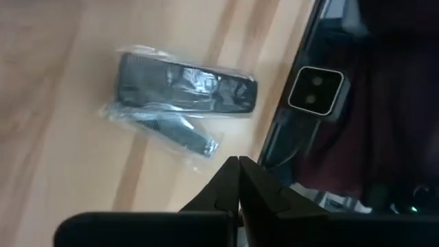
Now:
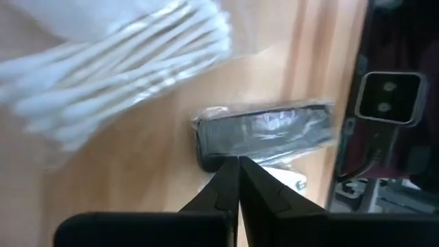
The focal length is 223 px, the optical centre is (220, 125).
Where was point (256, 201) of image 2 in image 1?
on the gripper
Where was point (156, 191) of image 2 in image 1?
[44, 101]
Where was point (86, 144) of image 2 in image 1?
out of view
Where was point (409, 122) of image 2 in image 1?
[327, 114]
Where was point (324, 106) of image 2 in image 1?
[251, 82]
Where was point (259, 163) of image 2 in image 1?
[169, 112]
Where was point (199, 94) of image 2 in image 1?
[109, 22]
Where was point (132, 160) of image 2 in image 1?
[17, 59]
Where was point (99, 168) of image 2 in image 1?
out of view
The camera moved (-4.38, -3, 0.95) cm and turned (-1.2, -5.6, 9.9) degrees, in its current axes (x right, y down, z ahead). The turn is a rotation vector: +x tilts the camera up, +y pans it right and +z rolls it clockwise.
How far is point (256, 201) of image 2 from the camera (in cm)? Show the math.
Same point in image 1: it moves with the camera, so can't triangulate
Estimated depth: about 7.1 cm
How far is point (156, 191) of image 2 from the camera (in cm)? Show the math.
Same point in image 1: (44, 101)
Lens distortion: small
Without the rotation = (44, 101) rotated by (1.2, 5.6, -9.9) degrees = (75, 125)
Disparity in x = 75 - 156 = -81 px
Pixels from centre = 75 - 220 = -145 px
Depth = (focal length * move right - pixels from centre * move ahead) / disparity = (223 * (-4.38) - (-145) * 0.95) / (-81) = (-976.74 - (-137.75)) / (-81) = -838.99 / (-81) = 10.4 cm
